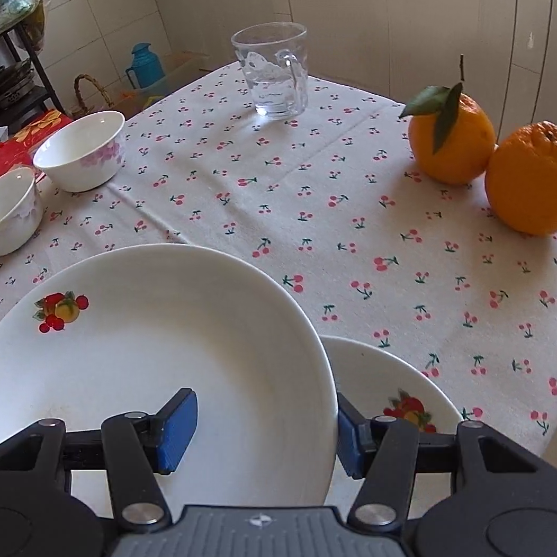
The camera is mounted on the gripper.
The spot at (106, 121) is 1.8 in above the table.
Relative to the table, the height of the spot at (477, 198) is 0.0 in.
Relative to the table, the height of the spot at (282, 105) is 0.7 in.
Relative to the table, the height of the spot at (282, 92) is 1.4 in.
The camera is 8.9 in above the table.
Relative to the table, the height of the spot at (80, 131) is 1.7 in.
